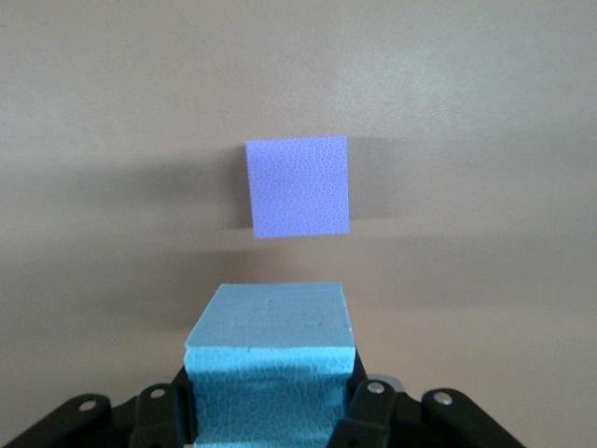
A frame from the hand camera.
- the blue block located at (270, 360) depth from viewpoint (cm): 12.3
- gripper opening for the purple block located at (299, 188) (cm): 5.7
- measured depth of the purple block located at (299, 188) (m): 0.208
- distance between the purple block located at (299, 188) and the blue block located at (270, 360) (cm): 10.9
